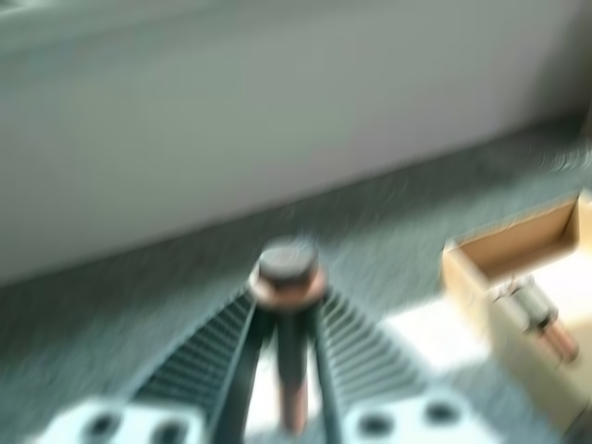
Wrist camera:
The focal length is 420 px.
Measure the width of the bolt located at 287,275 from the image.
1.7 centimetres

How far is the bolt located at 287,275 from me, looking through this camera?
The bolt located at 287,275 sits about 11.3 centimetres away.

